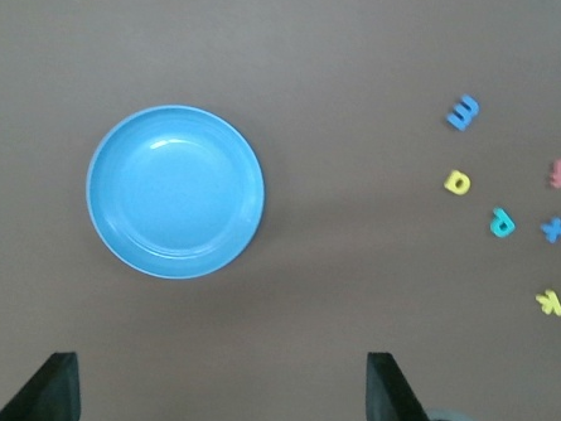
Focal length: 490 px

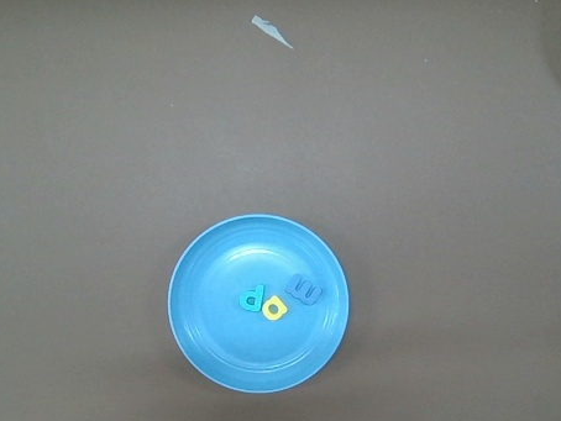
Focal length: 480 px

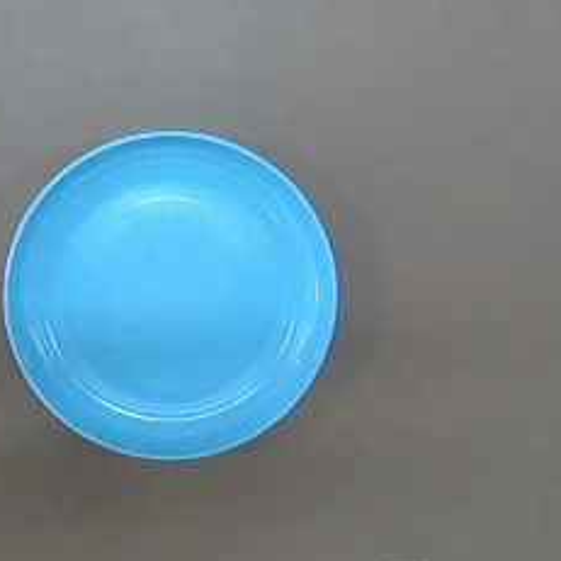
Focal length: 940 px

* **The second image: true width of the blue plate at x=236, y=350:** 198 millimeters
